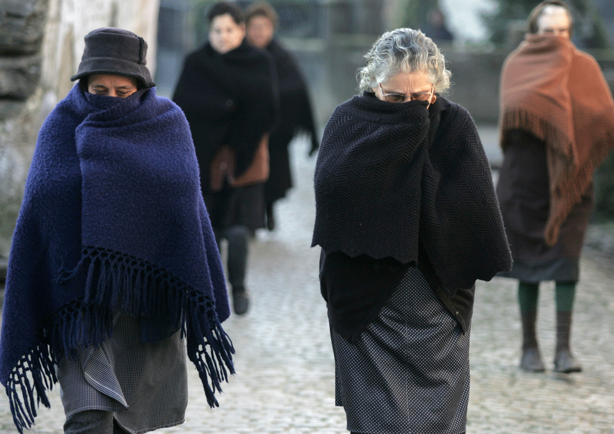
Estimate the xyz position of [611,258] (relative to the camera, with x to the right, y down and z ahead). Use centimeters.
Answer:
(292, 40, 1886)

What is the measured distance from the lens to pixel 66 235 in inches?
245

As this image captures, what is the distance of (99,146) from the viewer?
6227 millimetres

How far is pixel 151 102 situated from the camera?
654cm

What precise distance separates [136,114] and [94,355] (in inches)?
31.5

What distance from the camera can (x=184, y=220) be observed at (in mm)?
6391

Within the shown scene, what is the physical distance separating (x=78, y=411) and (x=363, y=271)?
101cm

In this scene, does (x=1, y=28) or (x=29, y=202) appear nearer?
(x=29, y=202)

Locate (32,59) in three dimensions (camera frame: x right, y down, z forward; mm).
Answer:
(-1829, -1046, 13062)

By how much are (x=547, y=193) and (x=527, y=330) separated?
798 millimetres

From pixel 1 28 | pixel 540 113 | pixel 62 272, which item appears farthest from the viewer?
pixel 1 28

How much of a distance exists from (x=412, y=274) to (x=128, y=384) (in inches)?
40.6

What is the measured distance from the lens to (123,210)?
6238 mm

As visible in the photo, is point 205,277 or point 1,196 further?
point 1,196

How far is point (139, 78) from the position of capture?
650 centimetres

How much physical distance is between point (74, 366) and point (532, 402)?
4.19 meters

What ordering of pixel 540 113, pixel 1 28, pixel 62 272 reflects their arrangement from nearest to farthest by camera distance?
pixel 62 272
pixel 540 113
pixel 1 28

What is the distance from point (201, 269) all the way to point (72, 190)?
0.52 m

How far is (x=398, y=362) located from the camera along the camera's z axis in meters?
6.29

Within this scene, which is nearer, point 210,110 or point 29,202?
point 29,202

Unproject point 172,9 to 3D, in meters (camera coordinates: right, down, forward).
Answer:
(-3.83, -5.93, 56.06)

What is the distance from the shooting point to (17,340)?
6293 mm

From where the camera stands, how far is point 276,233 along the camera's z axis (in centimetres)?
2017
